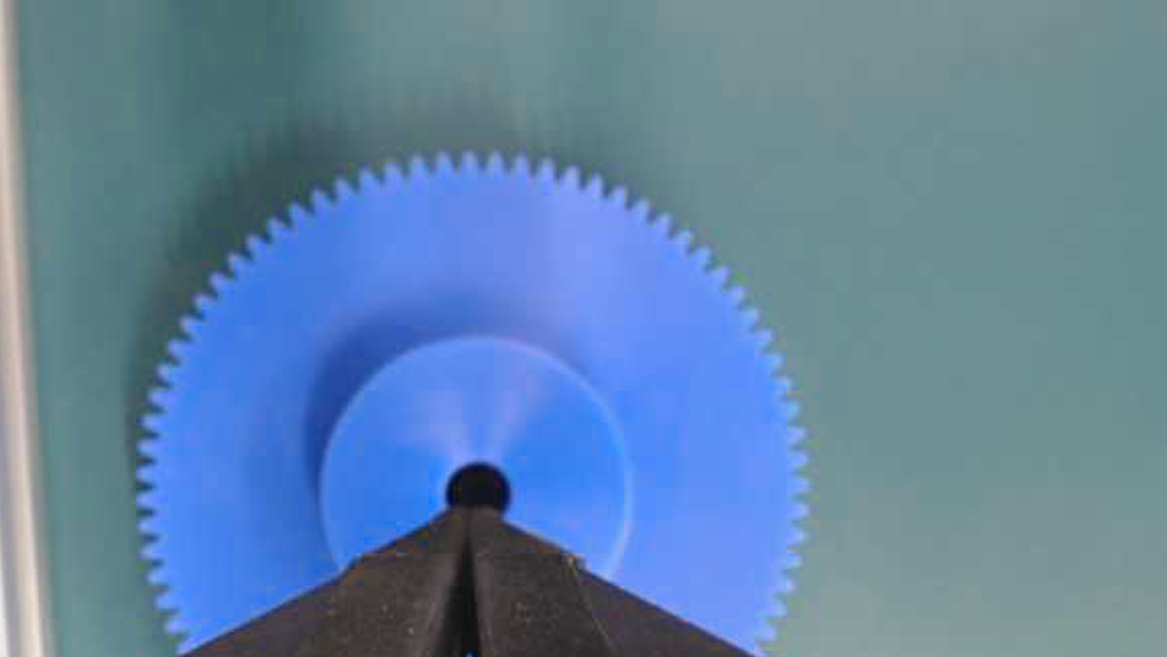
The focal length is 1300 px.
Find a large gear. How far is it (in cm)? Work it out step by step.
Location: (692, 385)
Edge pixels: (151, 401), (794, 403)
Size in the image = √((794 - 151)² + (403 - 401)²) = 643 px
True size ≈ 12.3 cm
Depth = focal length · true size / size in the image = 1300 · 12.3 / 643 = 24.9 cm
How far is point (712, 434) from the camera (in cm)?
24.9
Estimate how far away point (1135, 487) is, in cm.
26.7
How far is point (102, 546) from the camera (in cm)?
25.6
